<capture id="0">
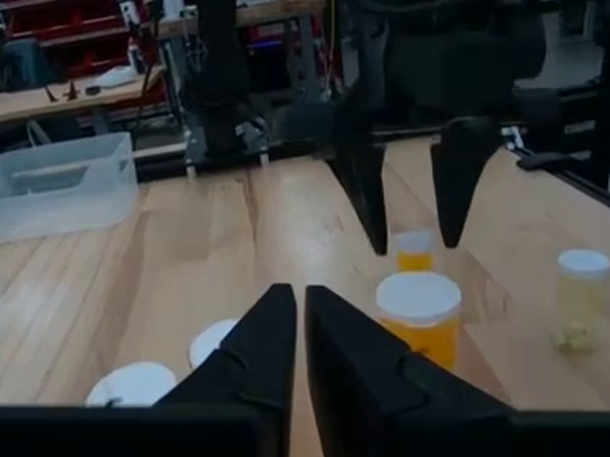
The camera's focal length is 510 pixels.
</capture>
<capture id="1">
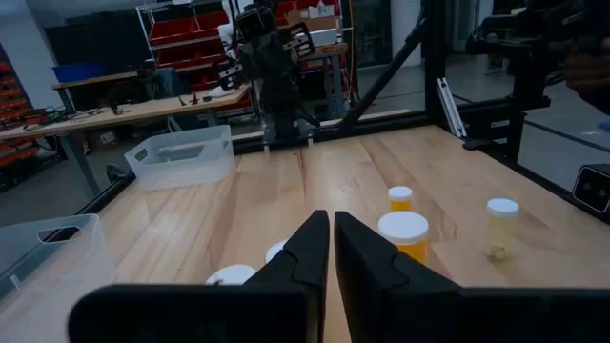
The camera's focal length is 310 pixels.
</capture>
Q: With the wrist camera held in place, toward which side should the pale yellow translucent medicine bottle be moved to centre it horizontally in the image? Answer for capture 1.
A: Left.
